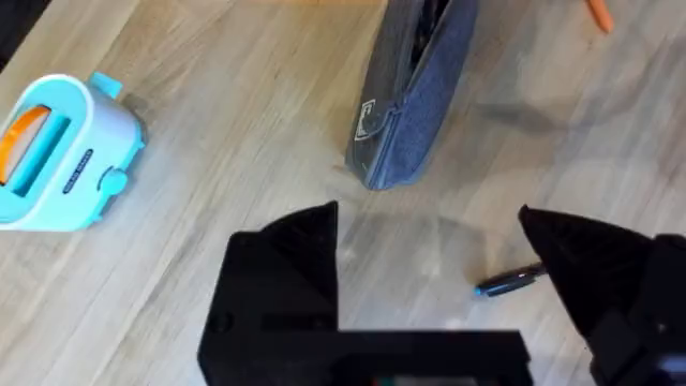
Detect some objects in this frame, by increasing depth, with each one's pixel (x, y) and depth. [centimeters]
toy toaster: [68, 148]; 31.5 cm
black pen: [508, 281]; 36.9 cm

